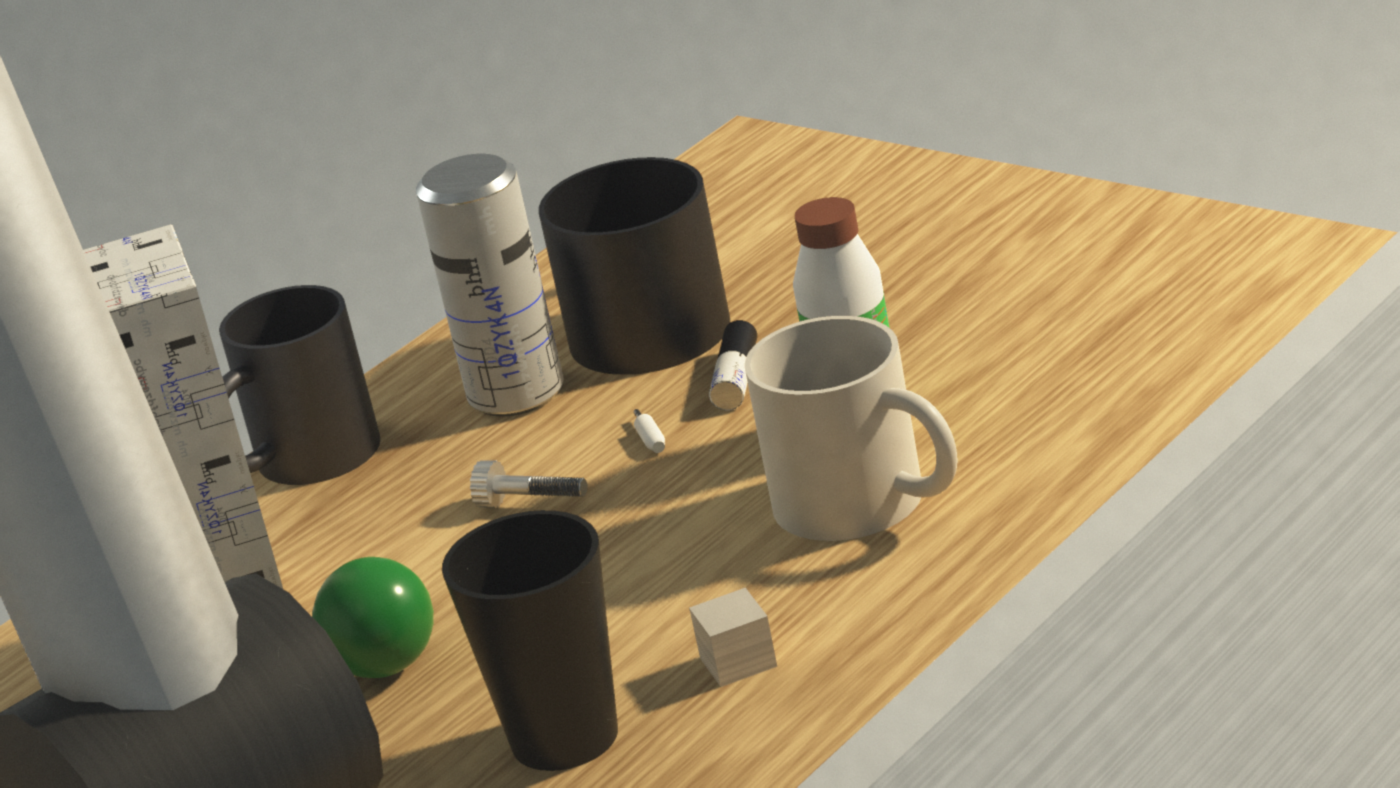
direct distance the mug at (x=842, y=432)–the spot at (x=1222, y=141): 6.8 feet.
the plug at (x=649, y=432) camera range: 5.4 feet.
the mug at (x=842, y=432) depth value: 4.9 feet.
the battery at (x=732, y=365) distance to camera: 5.5 feet.
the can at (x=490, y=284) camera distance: 5.4 feet.
